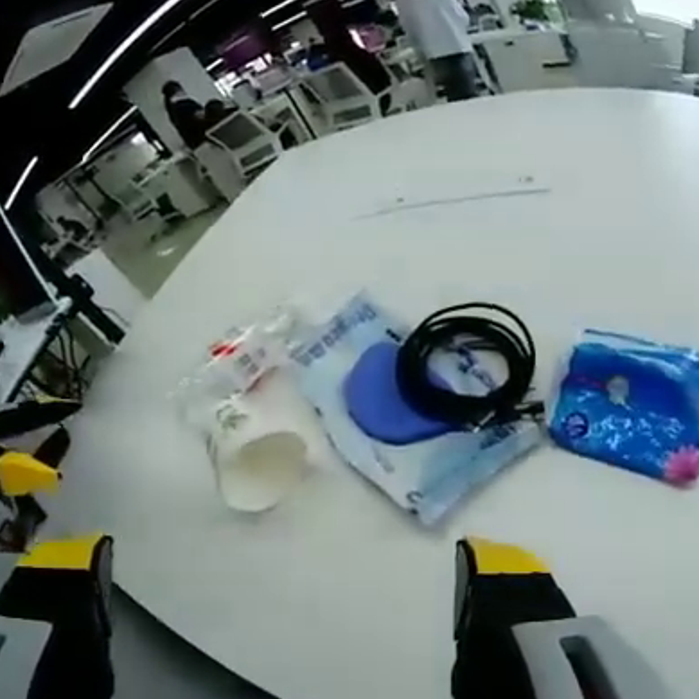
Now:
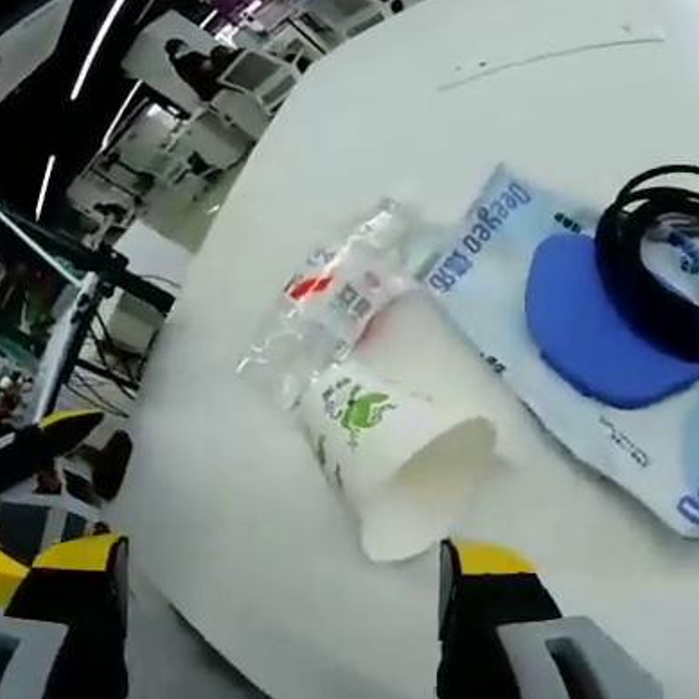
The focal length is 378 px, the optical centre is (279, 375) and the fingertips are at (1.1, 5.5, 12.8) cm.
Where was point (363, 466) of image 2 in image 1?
[224, 448]
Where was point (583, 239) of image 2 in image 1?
[396, 347]
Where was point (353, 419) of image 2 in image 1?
[226, 424]
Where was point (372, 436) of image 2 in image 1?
[233, 434]
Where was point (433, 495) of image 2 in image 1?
[269, 474]
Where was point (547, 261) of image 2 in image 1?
[368, 358]
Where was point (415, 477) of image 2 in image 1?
[255, 460]
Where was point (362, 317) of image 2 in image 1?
[252, 375]
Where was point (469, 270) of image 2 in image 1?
[323, 355]
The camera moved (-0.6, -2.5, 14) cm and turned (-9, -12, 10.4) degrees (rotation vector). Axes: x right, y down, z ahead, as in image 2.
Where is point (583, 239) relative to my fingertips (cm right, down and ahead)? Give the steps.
Same point in image 1: (396, 347)
Lens distortion: too large to triangulate
Depth ≈ 14.1 cm
Right of the camera ≈ 15.9 cm
Down from the camera ≈ -7.1 cm
From the fingertips = (right, down, depth) - fingertips = (15.9, -7.1, 14.1) - (1.1, 5.5, 12.8) = (14.8, -12.6, 1.3) cm
Between the fingers? no
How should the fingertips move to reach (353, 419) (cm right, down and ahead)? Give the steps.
Same point in image 1: (226, 424)
Lens distortion: small
Without the rotation = (226, 424) rotated by (9, 12, -10.4) degrees = (310, 366)
Parallax in y = 366 - 419 = -53 px
Pixels from centre = 366 - 375 = -9 px
Depth = (focal length · move down - pixels from centre · move ahead) / parallax = (378 · (-2.5) - (-9) · 14) / (-53) = (-945 - (-126)) / (-53) = -819 / (-53) = 15.5 cm
Right of the camera = (x - centre x) · depth / focal length = (353 - 279) · 15.5 / 378 = 3.0 cm
Down from the camera = (y - centre y) · depth / focal length = (419 - 375) · 15.5 / 378 = 1.8 cm
From the fingertips = (right, down, depth) - fingertips = (3.0, 1.8, 15.5) - (1.1, 5.5, 12.8) = (1.9, -3.7, 2.7) cm
Between the fingers? no
